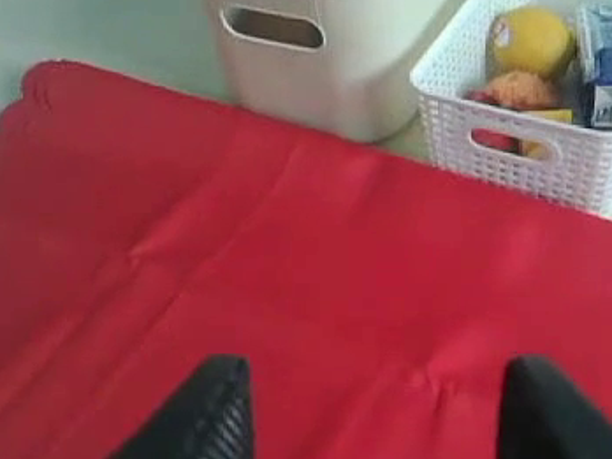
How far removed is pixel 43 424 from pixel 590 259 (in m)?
0.33

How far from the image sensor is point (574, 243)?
0.53 meters

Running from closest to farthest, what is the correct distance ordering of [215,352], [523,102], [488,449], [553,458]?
1. [553,458]
2. [488,449]
3. [215,352]
4. [523,102]

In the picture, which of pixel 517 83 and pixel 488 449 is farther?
pixel 517 83

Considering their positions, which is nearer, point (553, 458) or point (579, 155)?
point (553, 458)

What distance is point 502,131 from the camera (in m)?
0.53

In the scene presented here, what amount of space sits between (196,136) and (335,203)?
0.13 m

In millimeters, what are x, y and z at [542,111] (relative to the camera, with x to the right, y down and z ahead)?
(159, -79, 571)

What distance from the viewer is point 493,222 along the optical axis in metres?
0.55

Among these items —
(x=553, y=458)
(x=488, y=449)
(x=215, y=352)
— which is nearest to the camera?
(x=553, y=458)

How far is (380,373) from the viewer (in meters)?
0.50

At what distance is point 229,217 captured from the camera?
0.60 metres

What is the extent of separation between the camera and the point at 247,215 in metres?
0.60

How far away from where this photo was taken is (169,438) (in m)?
0.09

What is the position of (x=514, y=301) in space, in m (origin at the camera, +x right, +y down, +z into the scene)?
(0.124, 0.043, 0.513)

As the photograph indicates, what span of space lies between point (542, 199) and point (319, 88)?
17.3cm

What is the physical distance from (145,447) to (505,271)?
0.46 meters

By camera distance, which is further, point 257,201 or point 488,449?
point 257,201

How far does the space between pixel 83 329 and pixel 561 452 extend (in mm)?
489

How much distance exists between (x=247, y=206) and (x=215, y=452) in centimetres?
50.8

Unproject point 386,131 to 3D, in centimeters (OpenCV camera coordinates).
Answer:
(5.9, -7.3, 63.7)

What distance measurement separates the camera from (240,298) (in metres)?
0.55

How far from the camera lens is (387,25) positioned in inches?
22.11
